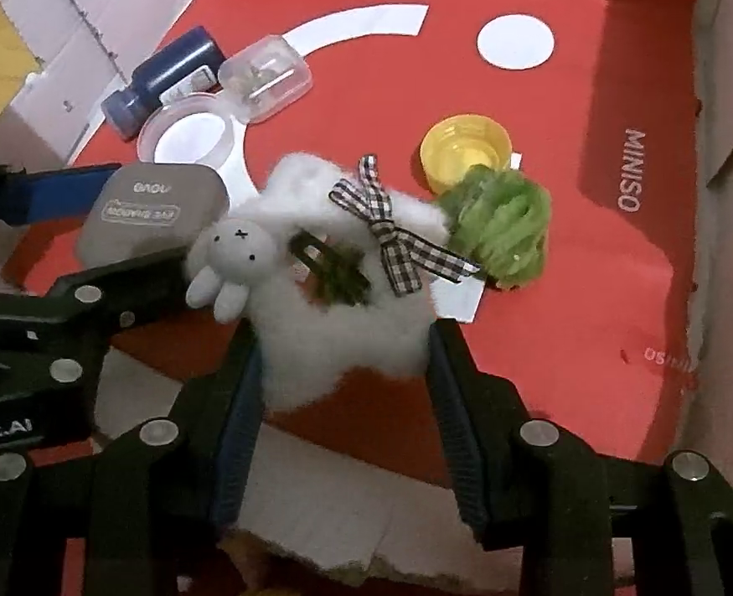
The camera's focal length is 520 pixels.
By my estimate, pixel (60, 306) is 4 inches from the camera.
Seen from the camera, of pixel (577, 328) and pixel (25, 447) the further one is pixel (577, 328).
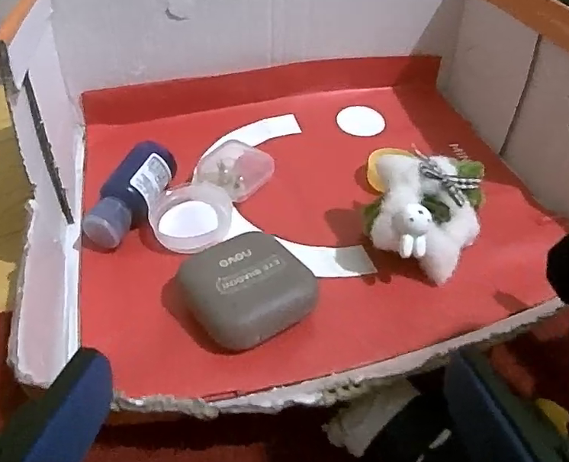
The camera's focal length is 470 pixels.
By my estimate, pixel (144, 209) is 9 inches from the camera.
Seen from the camera, of pixel (319, 196) and pixel (295, 73) the further one is pixel (295, 73).
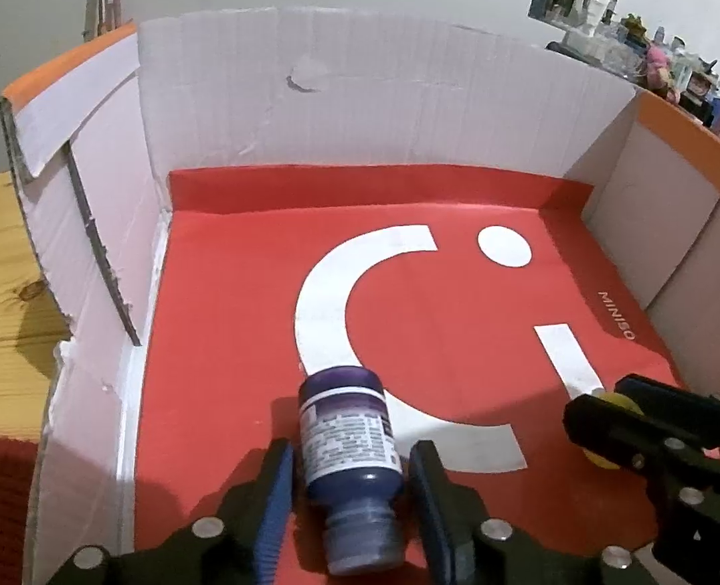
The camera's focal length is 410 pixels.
By my estimate, pixel (529, 440) is 5 inches from the camera.
Seen from the camera, of pixel (63, 471) and pixel (543, 36) the further one is pixel (543, 36).
